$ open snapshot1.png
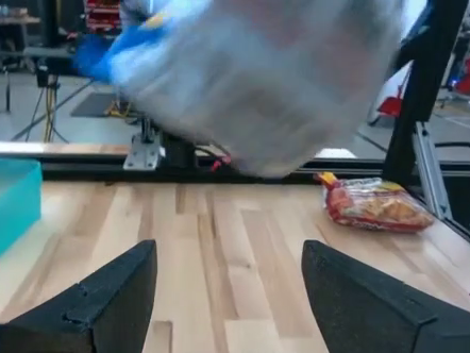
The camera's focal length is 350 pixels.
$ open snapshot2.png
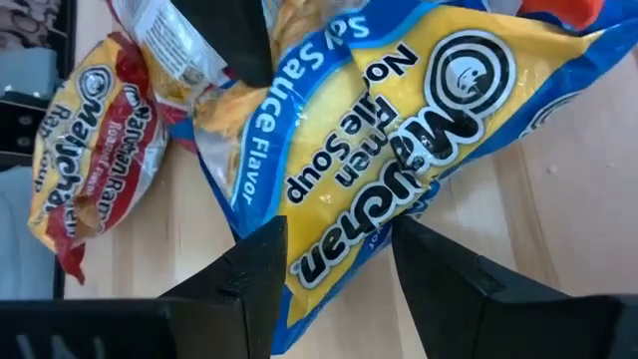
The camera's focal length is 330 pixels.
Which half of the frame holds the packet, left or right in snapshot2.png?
left
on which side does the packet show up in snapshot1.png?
right
